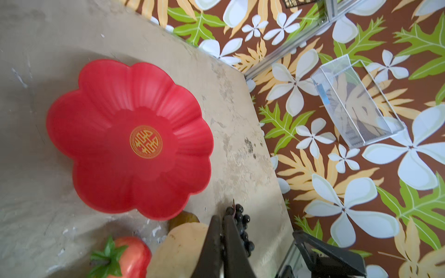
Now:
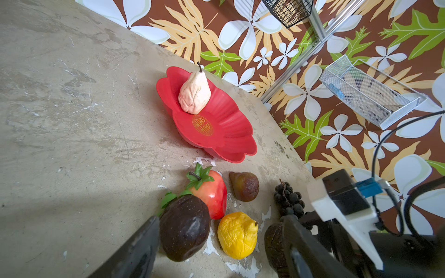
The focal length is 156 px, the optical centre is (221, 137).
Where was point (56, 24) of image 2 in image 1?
out of view
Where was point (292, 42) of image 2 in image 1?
[294, 14]
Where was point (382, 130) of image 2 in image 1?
[352, 147]
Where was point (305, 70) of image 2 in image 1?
[301, 54]
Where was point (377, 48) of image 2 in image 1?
[384, 52]
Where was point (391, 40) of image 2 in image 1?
[402, 47]
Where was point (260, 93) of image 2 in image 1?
[246, 68]
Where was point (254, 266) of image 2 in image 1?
out of view
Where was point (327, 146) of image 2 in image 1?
[297, 146]
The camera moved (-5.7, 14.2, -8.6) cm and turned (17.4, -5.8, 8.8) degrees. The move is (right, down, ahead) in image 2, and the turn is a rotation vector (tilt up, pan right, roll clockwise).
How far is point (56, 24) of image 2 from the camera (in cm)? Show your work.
Match in image 1: out of view, so can't triangulate
Depth ≈ 27.7 cm
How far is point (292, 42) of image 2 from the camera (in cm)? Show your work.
Match in image 1: (294, 14)
Lens distortion: small, but non-square pixels can throw off triangulation
Depth ≈ 72.5 cm
